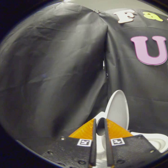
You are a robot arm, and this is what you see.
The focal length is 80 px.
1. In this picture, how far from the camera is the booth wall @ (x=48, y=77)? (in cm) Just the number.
27.9
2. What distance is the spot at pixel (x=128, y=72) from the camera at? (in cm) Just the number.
37.2
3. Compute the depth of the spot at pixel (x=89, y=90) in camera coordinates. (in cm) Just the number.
37.4
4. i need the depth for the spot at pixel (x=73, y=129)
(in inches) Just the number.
11.9
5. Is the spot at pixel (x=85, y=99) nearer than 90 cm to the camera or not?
yes
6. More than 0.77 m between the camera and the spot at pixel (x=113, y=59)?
no
